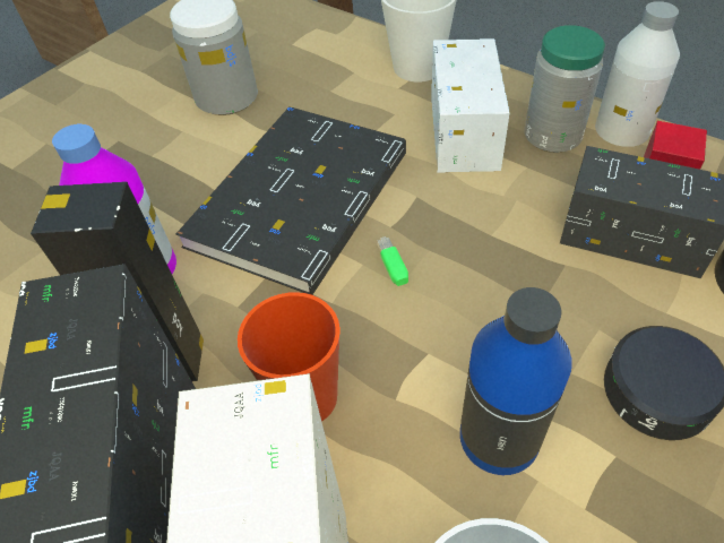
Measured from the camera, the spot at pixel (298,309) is 18.1 inches away.
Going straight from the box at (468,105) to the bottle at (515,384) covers 13.2 inches.
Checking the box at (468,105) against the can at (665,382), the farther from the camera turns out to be the box.
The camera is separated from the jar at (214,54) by 26.4 inches.
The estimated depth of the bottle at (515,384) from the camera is 14.1 inches.
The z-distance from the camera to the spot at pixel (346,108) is 28.9 inches.
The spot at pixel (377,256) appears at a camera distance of 23.2 inches.
